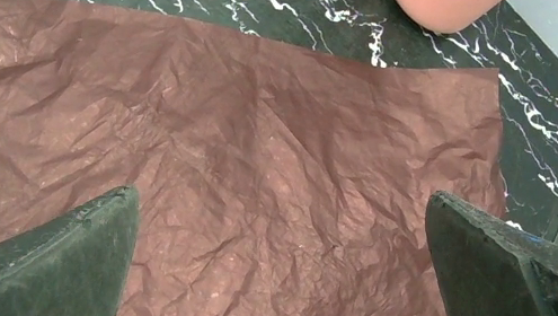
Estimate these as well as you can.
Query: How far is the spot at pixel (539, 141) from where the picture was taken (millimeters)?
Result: 579
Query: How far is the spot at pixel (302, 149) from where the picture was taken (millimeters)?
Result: 443
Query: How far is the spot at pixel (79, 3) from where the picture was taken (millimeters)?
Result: 396
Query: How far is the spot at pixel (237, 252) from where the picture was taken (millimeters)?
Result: 394
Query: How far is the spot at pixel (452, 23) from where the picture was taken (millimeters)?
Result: 532
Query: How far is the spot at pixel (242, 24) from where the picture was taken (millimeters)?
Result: 456
